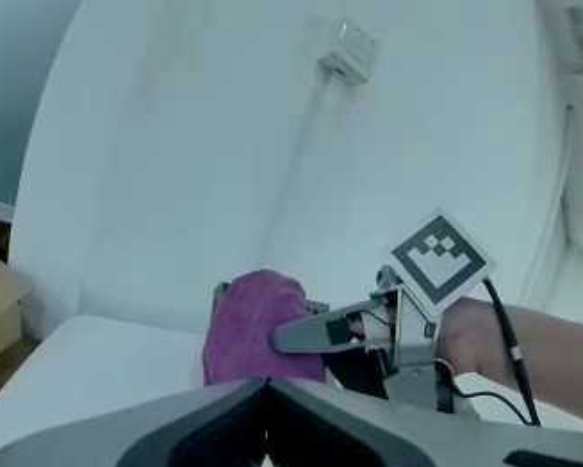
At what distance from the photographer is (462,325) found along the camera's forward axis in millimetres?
181

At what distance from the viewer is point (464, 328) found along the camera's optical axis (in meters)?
0.181

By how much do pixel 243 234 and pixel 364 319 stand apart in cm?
24.4

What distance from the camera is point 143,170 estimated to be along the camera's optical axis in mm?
307

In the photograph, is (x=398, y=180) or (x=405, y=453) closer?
(x=405, y=453)

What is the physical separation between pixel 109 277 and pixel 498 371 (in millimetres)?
432

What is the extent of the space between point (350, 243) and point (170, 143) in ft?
1.172

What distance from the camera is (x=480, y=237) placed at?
787mm

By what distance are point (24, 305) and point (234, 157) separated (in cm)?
34.4

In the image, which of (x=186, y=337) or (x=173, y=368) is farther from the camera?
(x=186, y=337)

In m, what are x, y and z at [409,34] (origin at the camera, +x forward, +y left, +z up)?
(0.476, -0.249, 0.411)

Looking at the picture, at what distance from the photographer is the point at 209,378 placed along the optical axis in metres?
0.236

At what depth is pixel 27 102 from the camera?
1.328 feet

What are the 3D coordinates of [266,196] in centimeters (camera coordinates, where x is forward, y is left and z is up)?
(40.6, 3.7, 5.6)

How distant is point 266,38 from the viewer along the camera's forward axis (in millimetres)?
347

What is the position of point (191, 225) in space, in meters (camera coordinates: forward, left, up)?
(0.356, 0.138, 0.012)

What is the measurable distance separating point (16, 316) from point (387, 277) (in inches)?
13.61

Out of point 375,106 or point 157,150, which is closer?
point 157,150

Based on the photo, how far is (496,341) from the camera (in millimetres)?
174

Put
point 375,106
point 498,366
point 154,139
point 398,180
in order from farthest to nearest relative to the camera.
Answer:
point 398,180, point 375,106, point 154,139, point 498,366

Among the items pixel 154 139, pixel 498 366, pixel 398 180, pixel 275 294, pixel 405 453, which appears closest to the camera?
pixel 405 453

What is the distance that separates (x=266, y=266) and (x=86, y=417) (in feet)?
1.052

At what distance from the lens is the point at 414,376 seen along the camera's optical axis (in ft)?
0.576
